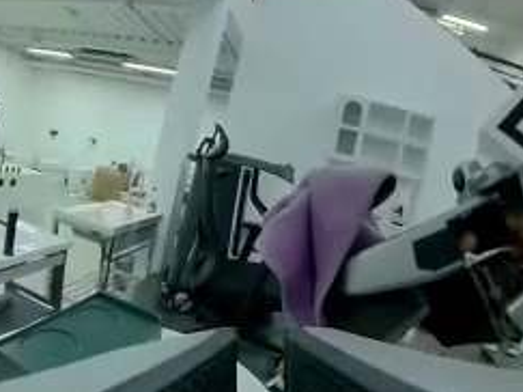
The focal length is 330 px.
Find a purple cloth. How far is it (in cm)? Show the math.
Location: (311, 233)
Endpoints: (282, 287), (363, 168)
Size in pixels = √((363 - 282)² + (287 - 168)²) = 144 px
Physical size ≈ 9.1 cm
Distance = focal length × physical size / size in pixels = 330 × 9.1 / 144 = 20.9 cm
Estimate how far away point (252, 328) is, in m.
1.90
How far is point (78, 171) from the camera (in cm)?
508.1
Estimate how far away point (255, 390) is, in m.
0.50
